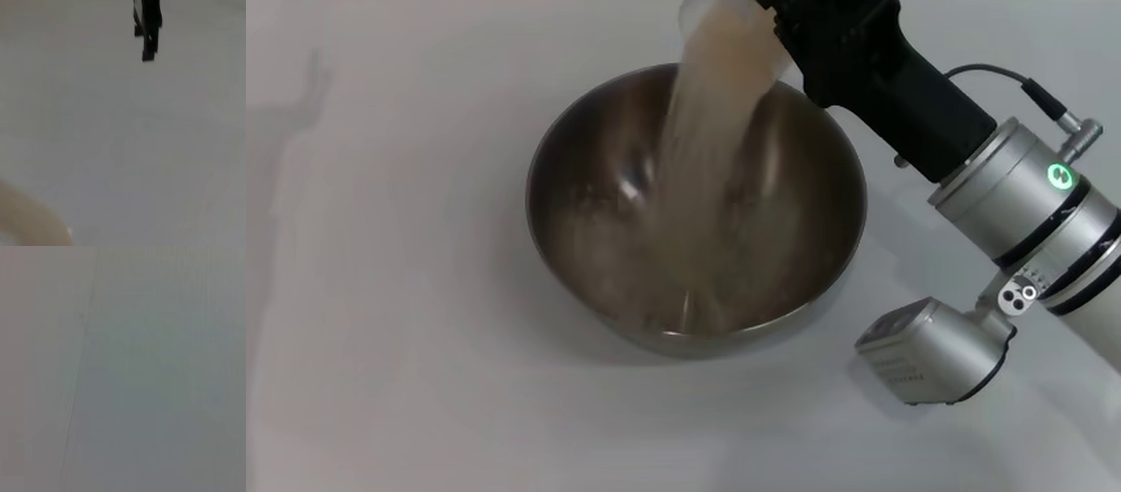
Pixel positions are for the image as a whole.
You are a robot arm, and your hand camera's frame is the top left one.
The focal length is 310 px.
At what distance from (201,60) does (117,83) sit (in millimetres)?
122

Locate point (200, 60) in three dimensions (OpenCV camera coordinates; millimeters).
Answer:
(99, -80, 406)

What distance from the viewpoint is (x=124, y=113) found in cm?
35.5

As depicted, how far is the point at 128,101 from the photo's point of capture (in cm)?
36.1

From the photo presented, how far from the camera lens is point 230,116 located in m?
0.396

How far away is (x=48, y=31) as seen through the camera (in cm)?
35.4

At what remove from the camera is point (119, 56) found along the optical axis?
0.373 meters

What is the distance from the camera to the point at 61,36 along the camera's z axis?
357 millimetres

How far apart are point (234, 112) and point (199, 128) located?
0.182 feet

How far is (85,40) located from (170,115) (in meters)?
0.133

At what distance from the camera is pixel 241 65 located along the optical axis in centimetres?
42.2

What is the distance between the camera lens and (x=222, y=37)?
1.401 feet

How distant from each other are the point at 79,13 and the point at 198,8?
0.167 m

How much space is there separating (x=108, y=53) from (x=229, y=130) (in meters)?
0.177

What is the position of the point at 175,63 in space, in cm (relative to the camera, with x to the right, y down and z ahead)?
(6.6, -7.4, 39.4)

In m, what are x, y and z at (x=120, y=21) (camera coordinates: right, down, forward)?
(-0.003, -0.126, 0.386)

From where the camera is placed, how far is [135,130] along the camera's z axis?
0.353m

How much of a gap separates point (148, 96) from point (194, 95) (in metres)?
0.061
